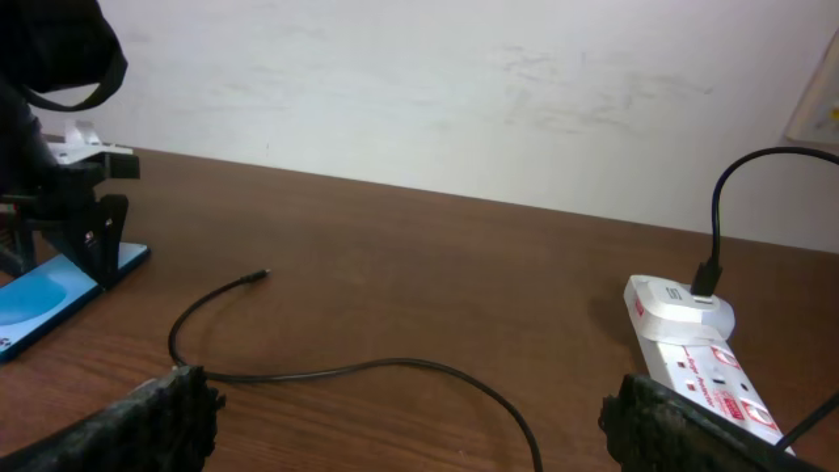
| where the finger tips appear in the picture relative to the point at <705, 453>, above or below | above |
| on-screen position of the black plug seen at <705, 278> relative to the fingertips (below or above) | above |
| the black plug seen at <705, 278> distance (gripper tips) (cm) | 33.5 |
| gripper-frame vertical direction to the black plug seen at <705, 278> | down |
